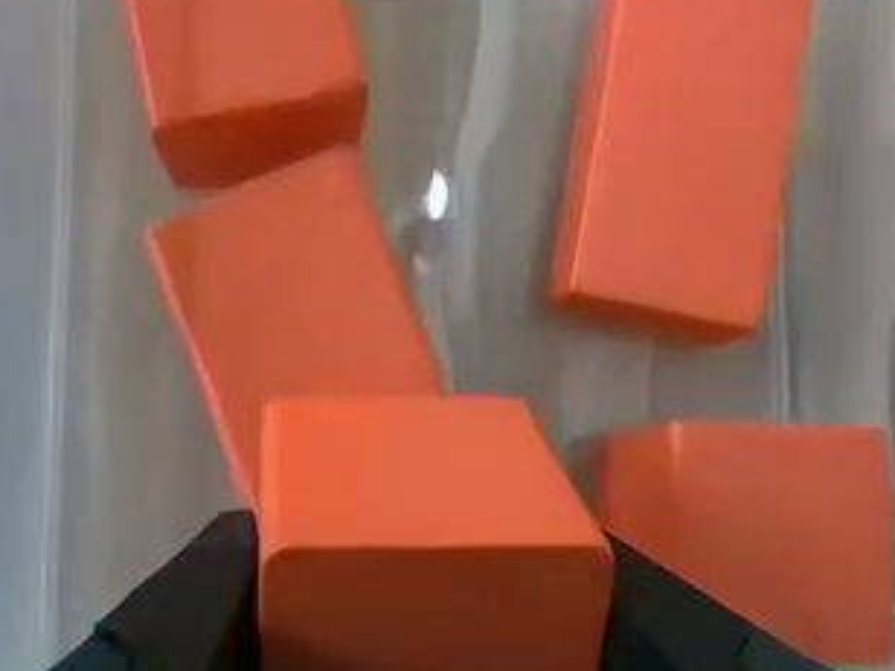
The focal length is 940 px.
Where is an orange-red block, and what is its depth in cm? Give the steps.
Pixel: (431, 521)
Opposite edges: (260, 602), (608, 602)
Size in pixels = 608 - 260 = 348 px
Physical size ≈ 3.0 cm
Distance = focal length * physical size / size in pixels = 940 * 3.0 / 348 = 8.1 cm
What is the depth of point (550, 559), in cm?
7.9
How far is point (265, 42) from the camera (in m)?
0.126
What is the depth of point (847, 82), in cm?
15.8
